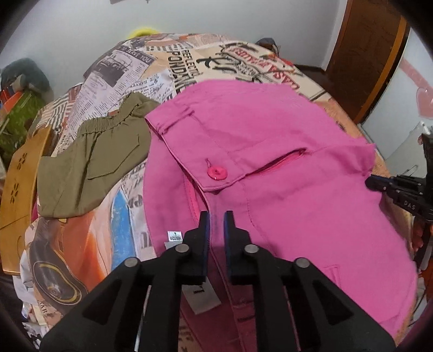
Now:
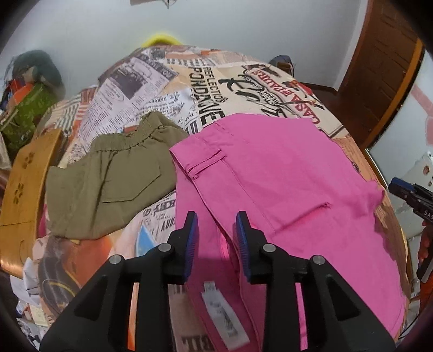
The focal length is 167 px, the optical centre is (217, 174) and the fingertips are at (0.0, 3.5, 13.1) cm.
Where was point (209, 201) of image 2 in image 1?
[174, 148]
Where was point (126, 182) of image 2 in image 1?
[108, 157]
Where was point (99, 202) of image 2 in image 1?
[84, 180]
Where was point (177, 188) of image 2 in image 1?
[150, 149]
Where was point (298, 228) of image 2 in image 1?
[273, 172]
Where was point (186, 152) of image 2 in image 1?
[157, 115]
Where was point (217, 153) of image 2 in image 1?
[186, 110]
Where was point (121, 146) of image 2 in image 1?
[105, 127]
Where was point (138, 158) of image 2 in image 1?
[119, 135]
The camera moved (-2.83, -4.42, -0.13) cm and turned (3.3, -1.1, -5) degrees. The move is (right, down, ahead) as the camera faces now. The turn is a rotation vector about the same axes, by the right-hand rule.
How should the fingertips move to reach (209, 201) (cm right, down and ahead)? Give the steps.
Match in image 1: (174, 148)
Lens distortion: small
Without the rotation = (174, 148) rotated by (-3.3, 1.1, 5) degrees = (180, 154)
Parallax in y = 154 - 201 = -47 px
Pixels from centre = 154 - 174 = -20 px
Depth = (focal length · move down - pixels from centre · move ahead) / parallax = (167 · (-4.42) - (-20) · (-0.13)) / (-47) = (-738.14 - 2.6) / (-47) = -740.74 / (-47) = 15.8 cm
Right of the camera = (x - centre x) · depth / focal length = (209 - 217) · 15.8 / 167 = -0.8 cm
Down from the camera = (y - centre y) · depth / focal length = (201 - 174) · 15.8 / 167 = 2.6 cm
From the fingertips = (right, down, depth) - fingertips = (-0.8, 2.6, 15.8) - (0.0, 3.5, 13.1) = (-0.8, -0.9, 2.7) cm
Would the fingertips close on that exact spot? no
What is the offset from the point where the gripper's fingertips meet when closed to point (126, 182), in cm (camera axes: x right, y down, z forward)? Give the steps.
Match in image 1: (108, 157)
Lens distortion: too large to triangulate
Depth by eye ≈ 25.0 cm
Right of the camera ≈ -15.3 cm
Down from the camera ≈ 1.3 cm
From the fingertips = (right, down, depth) - fingertips = (-15.3, 1.3, 25.0) - (0.0, 3.5, 13.1) = (-15.3, -2.2, 11.9) cm
Would the fingertips close on that exact spot? no
